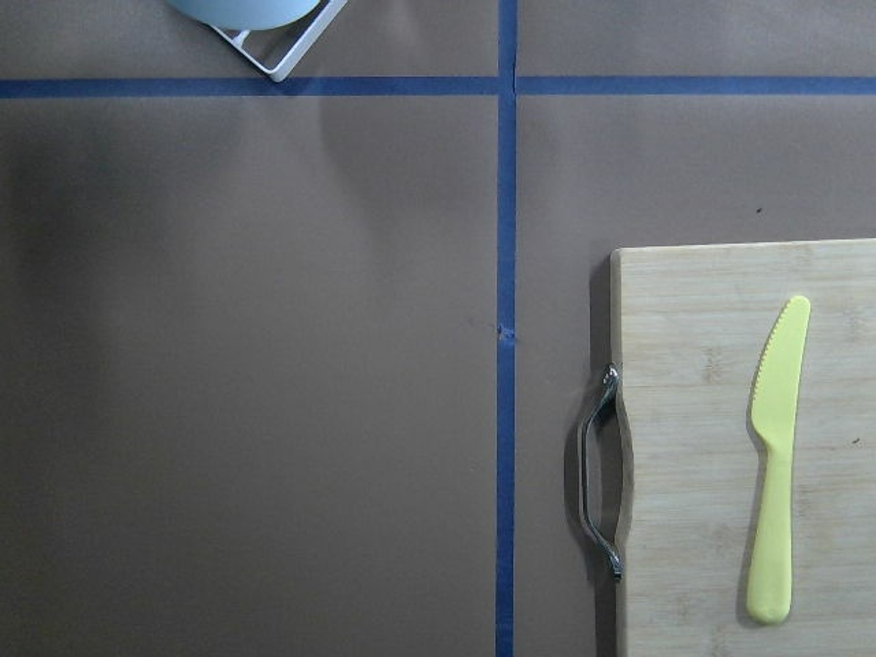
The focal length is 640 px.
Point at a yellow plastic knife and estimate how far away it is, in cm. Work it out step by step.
Pixel: (776, 383)
Opposite edges: (763, 622), (783, 310)
Span in the image = √((783 − 763)² + (622 − 310)²) = 313 px
Real span ≈ 16.7 cm
Distance from the camera = focal length × real span ÷ span in the image = 640 × 16.7 ÷ 313 = 34.1 cm
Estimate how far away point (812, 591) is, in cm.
34.4
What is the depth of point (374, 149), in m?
0.346
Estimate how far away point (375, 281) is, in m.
0.348
